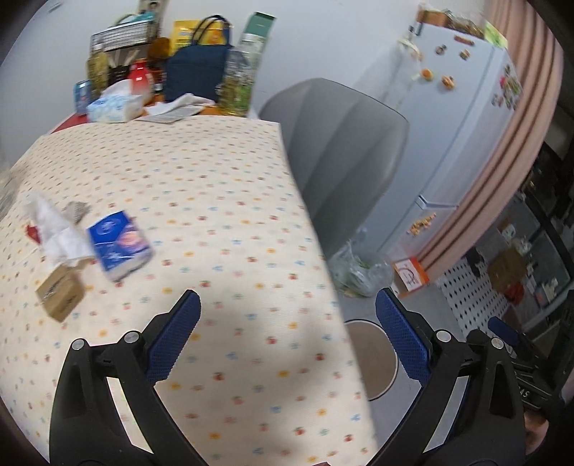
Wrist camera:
distance the tissue pack near <115, 108> to the blue tissue packet near <120, 245>: 40.9 cm.
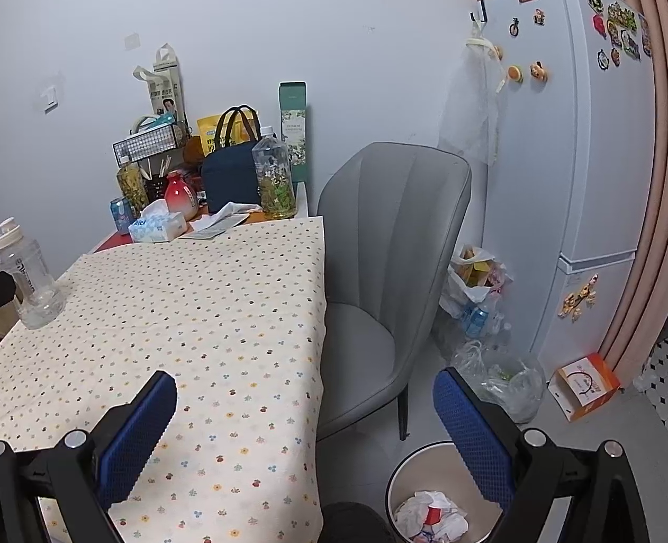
distance the bench near <208, 318> to the surface at <281, 541>: 34.1 cm.
